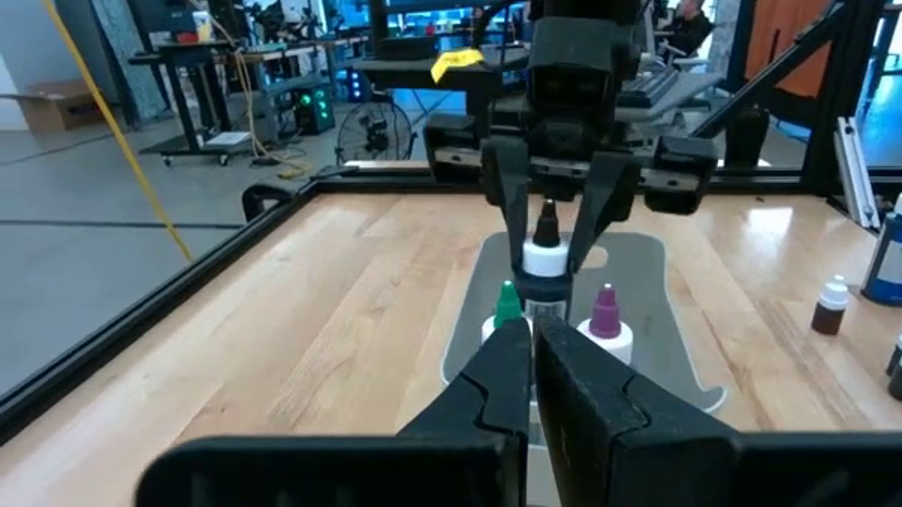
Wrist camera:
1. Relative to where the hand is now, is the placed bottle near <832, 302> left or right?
right
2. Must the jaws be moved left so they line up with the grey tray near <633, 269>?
No.
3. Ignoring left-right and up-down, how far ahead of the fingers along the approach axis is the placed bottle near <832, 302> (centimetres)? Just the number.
24.8
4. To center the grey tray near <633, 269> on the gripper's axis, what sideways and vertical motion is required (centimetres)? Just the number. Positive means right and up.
(11.6, -10.6)
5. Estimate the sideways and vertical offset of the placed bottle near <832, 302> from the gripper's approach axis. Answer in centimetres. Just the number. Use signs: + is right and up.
(26.9, -12.1)
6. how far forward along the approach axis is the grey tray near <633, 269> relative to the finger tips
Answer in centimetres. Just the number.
28.0
